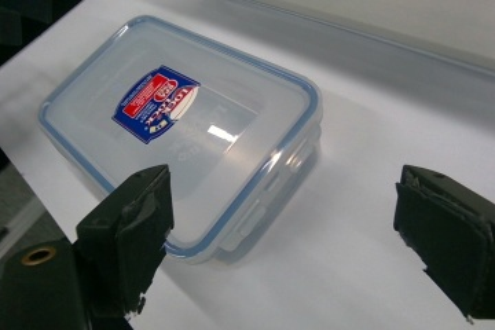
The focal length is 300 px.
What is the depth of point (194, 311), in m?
0.20
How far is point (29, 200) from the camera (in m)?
1.15
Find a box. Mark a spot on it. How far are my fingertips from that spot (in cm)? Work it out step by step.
Where the fingertips would meet: at (281, 182), depth ≈ 11.2 cm
Box: at (179, 129), depth ≈ 17.8 cm
Forward = object depth - fingertip depth = 17.8 - 11.2 = 6.6 cm
Right of the fingertips ≈ -5.6 cm
Down from the fingertips ≈ -2.7 cm
Straight-line distance = sqrt(forward^2 + right^2 + down^2) = sqrt(6.6^2 + (-5.6)^2 + (-2.7)^2) = 9.1 cm
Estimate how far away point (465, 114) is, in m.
0.21
